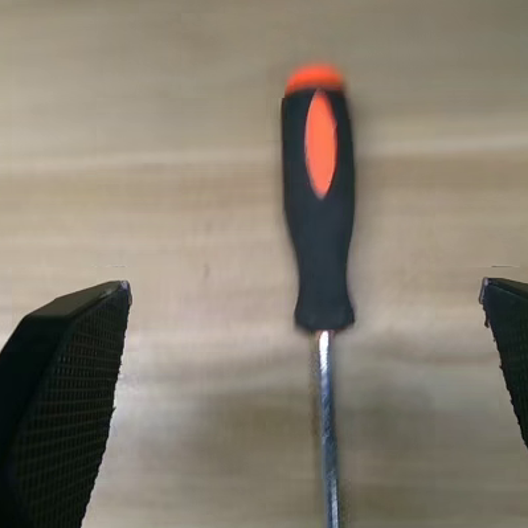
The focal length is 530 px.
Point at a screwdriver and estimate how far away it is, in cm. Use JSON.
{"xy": [316, 146], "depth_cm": 16.7}
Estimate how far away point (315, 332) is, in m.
0.170
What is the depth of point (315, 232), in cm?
16.5
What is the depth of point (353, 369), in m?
0.167
